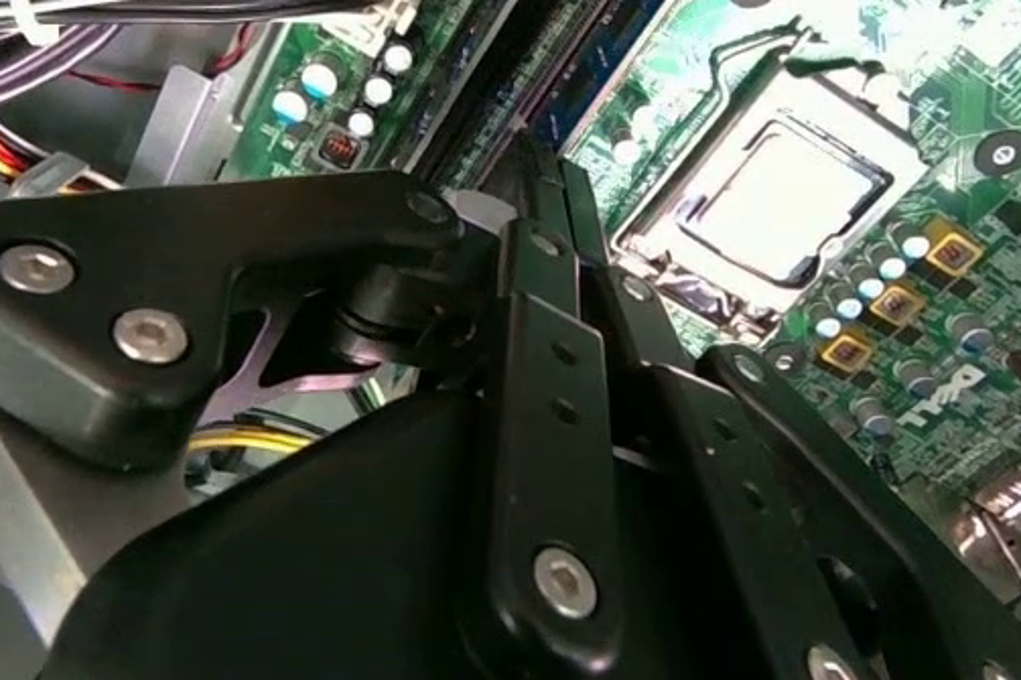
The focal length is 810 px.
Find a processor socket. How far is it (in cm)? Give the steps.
Pixel: (772, 195)
Endpoints: (682, 303), (864, 92)
Size in pixels = √((864 − 682)² + (303 − 92)²) = 279 px
Real size ≈ 6.7 cm
Distance from the camera = focal length × real size ÷ size in pixels = 810 × 6.7 ÷ 279 = 19.5 cm
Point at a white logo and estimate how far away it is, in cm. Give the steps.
Pixel: (965, 378)
Endpoints: (909, 425), (978, 368)
Size in pixels = √((978 − 909)² + (425 − 368)²) = 89 px
Real size ≈ 2.5 cm
Distance from the camera = focal length × real size ÷ size in pixels = 810 × 2.5 ÷ 89 = 22.8 cm
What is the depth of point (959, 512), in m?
0.245
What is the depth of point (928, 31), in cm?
17.2
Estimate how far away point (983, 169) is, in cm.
18.9
